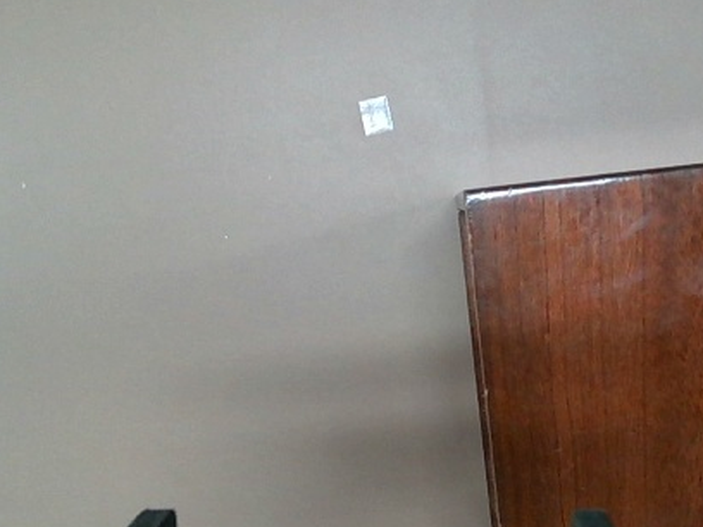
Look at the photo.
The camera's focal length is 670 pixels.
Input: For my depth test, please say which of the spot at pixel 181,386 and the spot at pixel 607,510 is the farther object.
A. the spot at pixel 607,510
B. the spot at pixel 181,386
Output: B. the spot at pixel 181,386
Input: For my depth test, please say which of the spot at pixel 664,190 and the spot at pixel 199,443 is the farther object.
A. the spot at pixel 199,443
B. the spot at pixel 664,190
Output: A. the spot at pixel 199,443
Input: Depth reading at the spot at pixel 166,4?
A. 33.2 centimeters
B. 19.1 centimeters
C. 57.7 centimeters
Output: C. 57.7 centimeters
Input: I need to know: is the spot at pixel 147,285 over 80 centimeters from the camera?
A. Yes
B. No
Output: B. No
